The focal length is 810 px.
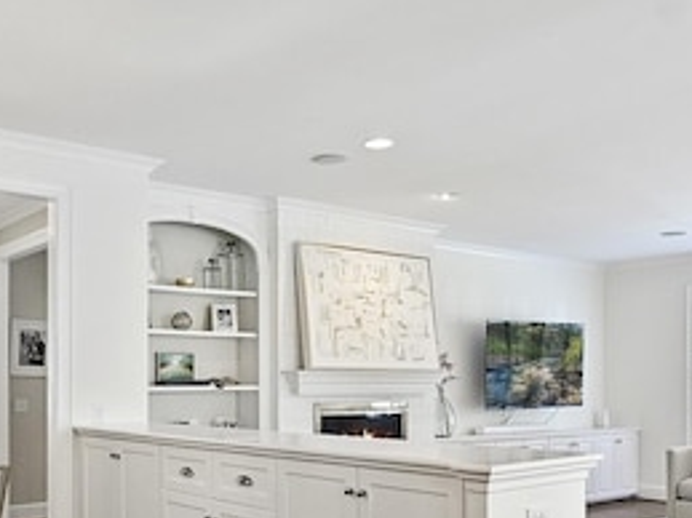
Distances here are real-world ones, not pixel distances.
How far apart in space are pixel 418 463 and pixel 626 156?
327 centimetres

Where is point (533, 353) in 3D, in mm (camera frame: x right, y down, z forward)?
(1802, 1004, 8489)

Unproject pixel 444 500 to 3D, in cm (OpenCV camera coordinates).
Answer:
(29, 74, 245)

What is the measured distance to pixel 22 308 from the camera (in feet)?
22.7

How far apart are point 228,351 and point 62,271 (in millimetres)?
1917

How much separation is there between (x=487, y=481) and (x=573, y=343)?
22.6ft

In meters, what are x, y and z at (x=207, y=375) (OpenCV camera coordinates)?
(-1.02, 0.85, 5.78)

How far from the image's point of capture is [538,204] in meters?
6.51

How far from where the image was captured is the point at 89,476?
4.14 m

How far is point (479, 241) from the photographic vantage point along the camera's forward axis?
813cm

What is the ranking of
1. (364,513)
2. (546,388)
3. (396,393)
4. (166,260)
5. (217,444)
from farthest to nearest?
(546,388) > (396,393) > (166,260) > (217,444) > (364,513)

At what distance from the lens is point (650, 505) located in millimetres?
8543

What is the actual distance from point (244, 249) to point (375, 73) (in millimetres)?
2558

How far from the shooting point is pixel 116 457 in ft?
13.0

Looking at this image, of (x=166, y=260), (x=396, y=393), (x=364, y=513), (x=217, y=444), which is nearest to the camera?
(x=364, y=513)

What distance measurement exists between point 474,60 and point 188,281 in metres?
2.76

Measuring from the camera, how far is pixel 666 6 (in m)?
3.29

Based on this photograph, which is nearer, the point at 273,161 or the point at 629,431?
the point at 273,161

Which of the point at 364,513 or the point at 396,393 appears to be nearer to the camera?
the point at 364,513

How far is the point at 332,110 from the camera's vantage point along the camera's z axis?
420cm

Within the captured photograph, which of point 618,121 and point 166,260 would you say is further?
point 166,260

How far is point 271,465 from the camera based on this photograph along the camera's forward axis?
10.1 feet

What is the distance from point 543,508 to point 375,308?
4033 millimetres
